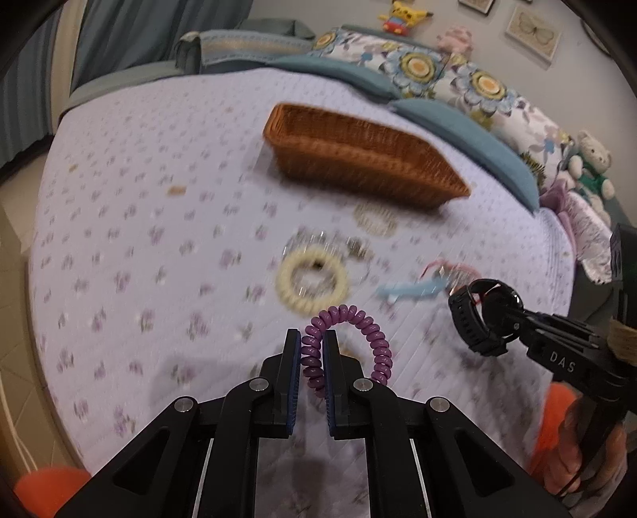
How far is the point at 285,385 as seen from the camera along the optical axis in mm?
77

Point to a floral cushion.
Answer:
(438, 68)

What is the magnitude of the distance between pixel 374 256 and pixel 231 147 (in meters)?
0.255

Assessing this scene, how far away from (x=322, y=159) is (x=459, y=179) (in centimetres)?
22.2

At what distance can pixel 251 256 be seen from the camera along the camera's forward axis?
0.196 m

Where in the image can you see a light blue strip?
(410, 289)

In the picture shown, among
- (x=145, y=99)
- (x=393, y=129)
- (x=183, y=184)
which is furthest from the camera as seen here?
(x=145, y=99)

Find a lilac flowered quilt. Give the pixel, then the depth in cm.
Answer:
(139, 223), 18.2 cm

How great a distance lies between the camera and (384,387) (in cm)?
7.3

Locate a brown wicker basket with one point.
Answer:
(358,155)

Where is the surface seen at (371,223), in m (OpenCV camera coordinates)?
(0.067, -0.056, 0.275)

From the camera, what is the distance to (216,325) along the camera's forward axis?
15.0cm

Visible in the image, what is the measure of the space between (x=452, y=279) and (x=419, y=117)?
72.7 cm

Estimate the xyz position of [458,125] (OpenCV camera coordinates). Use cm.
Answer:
(50.6, -51.0, 63.1)

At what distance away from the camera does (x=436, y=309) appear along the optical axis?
0.210 metres

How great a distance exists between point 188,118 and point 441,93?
0.981 m

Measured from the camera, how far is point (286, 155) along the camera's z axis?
0.255 metres

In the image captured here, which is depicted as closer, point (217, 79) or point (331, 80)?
point (217, 79)

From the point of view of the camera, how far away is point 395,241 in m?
0.265

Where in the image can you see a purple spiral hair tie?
(350,347)

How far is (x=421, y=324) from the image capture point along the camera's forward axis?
19.3 centimetres

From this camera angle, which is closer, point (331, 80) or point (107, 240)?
point (107, 240)

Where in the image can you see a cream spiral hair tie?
[313, 281]
